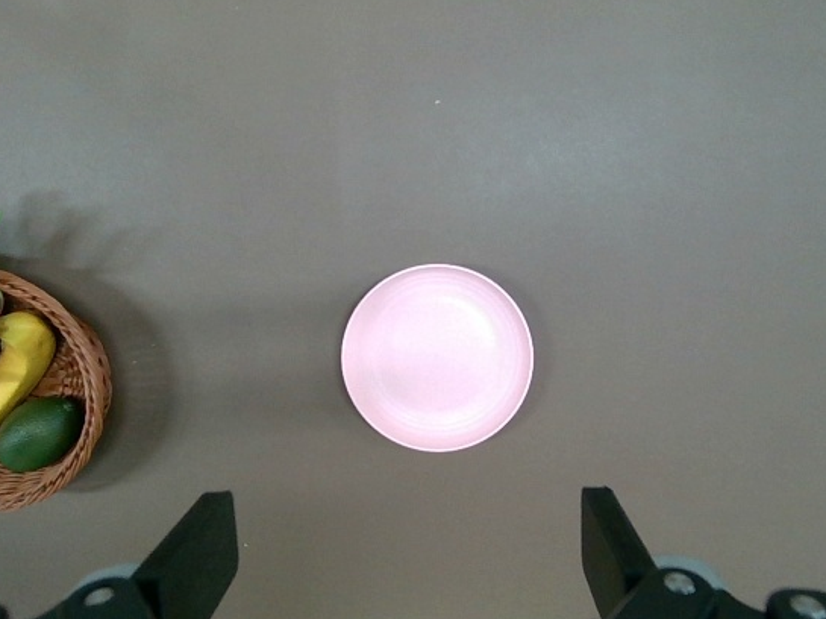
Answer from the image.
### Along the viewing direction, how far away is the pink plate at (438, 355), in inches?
I'd estimate 24.1 in.

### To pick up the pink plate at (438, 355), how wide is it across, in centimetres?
Roughly 19.5 cm.

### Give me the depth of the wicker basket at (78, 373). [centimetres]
Roughly 61.3 cm from the viewpoint.

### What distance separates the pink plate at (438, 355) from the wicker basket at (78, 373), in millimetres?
Estimated: 381 mm.

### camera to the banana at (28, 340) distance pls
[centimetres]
55.0 cm or so.

